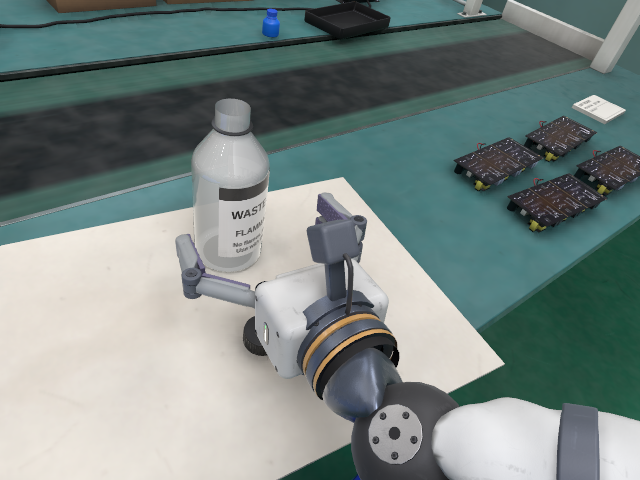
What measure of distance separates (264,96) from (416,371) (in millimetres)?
565

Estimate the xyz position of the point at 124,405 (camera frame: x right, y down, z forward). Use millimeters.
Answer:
(-156, 132, 369)

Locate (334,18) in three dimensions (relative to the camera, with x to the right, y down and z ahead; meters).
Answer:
(0.035, -0.540, 1.127)

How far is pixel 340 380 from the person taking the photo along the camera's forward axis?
26.5 cm

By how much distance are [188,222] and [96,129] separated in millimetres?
253

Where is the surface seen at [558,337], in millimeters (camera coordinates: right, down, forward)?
(775, 317, 1502)

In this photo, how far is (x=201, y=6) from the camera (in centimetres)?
105.0

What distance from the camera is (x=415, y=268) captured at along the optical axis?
1.762 feet

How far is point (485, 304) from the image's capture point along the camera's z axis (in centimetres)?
51.7

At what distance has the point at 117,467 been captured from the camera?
33.6 centimetres

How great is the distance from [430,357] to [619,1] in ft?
7.100

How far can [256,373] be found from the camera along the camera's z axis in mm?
408

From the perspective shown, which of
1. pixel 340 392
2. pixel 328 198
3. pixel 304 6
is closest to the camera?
pixel 340 392

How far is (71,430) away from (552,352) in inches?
57.11

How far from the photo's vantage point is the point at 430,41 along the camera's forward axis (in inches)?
45.75

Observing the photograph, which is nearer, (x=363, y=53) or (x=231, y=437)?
(x=231, y=437)

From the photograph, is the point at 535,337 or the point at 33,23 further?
the point at 535,337

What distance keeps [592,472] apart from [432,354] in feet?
0.867

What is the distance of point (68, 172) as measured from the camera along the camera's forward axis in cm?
58.5

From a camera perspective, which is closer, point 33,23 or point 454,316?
point 454,316

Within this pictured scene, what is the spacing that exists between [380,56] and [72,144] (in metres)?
0.684

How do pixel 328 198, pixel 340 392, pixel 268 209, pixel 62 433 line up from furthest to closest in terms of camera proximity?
pixel 268 209 > pixel 328 198 > pixel 62 433 > pixel 340 392

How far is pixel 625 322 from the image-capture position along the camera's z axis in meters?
1.601
